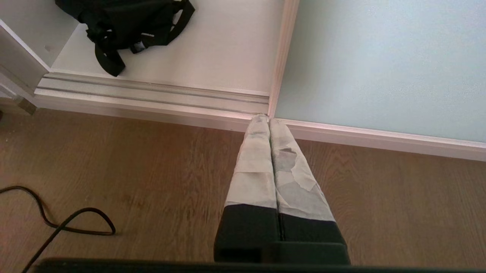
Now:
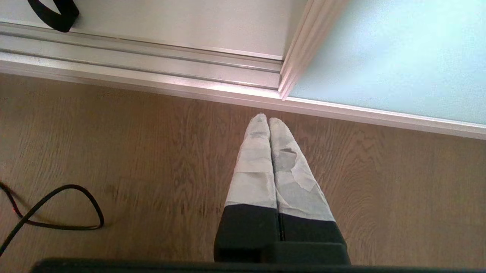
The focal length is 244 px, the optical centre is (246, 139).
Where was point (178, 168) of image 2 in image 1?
[186, 180]
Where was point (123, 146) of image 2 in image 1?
[142, 162]
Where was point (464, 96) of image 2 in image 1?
[399, 107]
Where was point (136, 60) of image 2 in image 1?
[161, 97]
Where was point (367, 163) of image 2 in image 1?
[345, 175]
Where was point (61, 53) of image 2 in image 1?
[106, 92]
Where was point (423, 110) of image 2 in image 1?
[379, 126]
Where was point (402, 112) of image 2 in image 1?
[365, 130]
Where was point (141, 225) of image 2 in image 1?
[150, 229]
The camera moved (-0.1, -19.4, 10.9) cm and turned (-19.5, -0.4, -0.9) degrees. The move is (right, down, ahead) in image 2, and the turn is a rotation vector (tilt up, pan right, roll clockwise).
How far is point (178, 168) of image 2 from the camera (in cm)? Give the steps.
In image 1: (186, 180)
Lens distortion: small
With the camera's turn undone = (186, 180) rotated by (19.5, 0.4, 0.9) degrees = (188, 95)
Disparity in y = 95 - 168 = -73 px
Pixels from centre = 95 - 139 = -44 px
Depth = (focal length * move down - pixels from centre * move ahead) / disparity = (244 * (-19.4) - (-44) * 10.9) / (-73) = (-4733.6 - (-479.6)) / (-73) = -4254 / (-73) = 58.3 cm
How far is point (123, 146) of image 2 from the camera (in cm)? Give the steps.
In image 1: (142, 162)
Lens distortion: small
With the camera's turn undone = (142, 162) rotated by (19.5, 0.4, 0.9) degrees = (141, 76)
Disparity in y = 76 - 146 = -70 px
Pixels from centre = 76 - 139 = -63 px
Depth = (focal length * move down - pixels from centre * move ahead) / disparity = (244 * (-19.4) - (-63) * 10.9) / (-70) = (-4733.6 - (-686.7)) / (-70) = -4046.9 / (-70) = 57.8 cm
